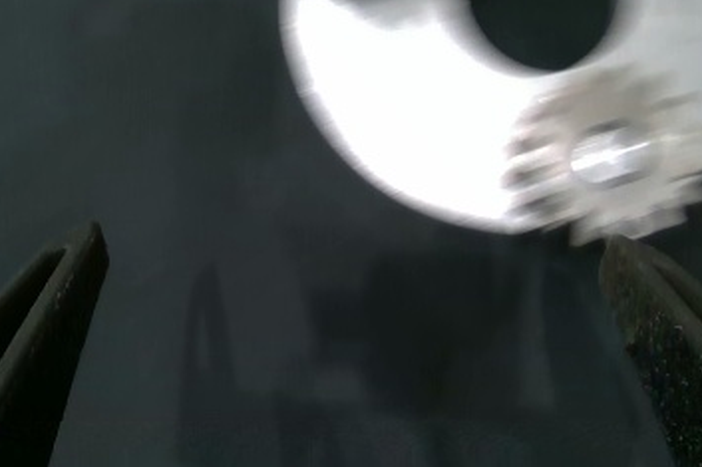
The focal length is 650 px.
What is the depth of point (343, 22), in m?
0.19
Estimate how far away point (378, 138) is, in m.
0.19
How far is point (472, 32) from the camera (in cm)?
18.7
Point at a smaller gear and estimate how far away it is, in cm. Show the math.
Location: (607, 169)
Endpoints: (508, 166), (697, 146)
Apparent size = √((697 - 508)² + (166 - 146)²) = 190 px
Real size ≈ 5.0 cm
Distance from the camera = focal length · real size / apparent size = 650 · 5.0 / 190 = 17.1 cm
